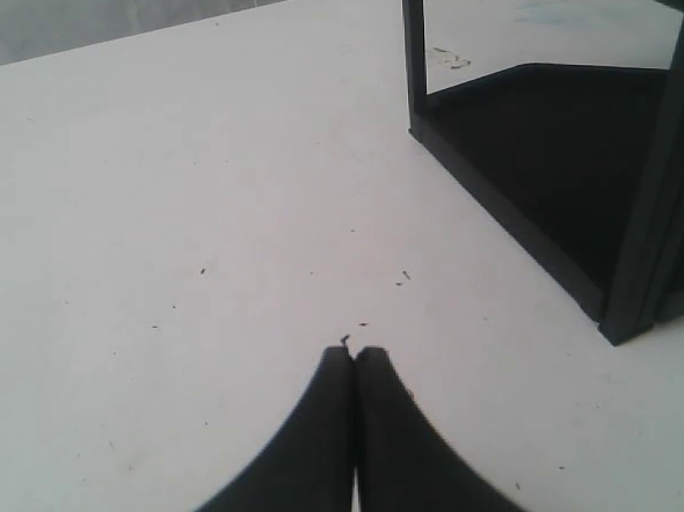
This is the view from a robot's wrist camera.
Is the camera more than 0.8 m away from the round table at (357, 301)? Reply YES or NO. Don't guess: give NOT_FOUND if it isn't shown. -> NOT_FOUND
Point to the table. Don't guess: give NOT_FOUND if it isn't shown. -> (187, 192)
